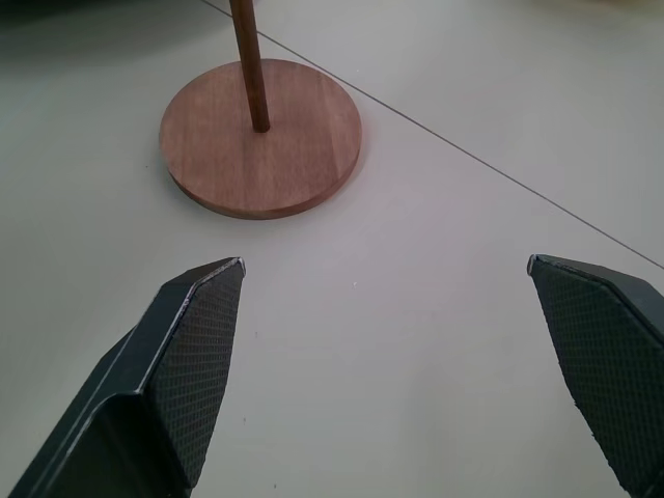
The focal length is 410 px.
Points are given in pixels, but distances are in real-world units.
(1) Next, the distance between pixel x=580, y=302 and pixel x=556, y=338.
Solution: 0.013 m
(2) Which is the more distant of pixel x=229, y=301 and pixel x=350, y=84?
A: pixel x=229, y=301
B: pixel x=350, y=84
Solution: B
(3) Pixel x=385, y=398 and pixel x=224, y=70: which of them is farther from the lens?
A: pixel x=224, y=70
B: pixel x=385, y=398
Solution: A
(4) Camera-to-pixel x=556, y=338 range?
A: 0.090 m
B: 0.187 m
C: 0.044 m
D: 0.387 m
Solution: A
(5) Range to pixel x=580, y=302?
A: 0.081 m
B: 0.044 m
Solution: A
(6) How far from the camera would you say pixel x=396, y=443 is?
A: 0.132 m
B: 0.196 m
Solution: B
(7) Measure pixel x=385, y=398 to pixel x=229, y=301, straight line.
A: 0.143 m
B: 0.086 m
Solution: A
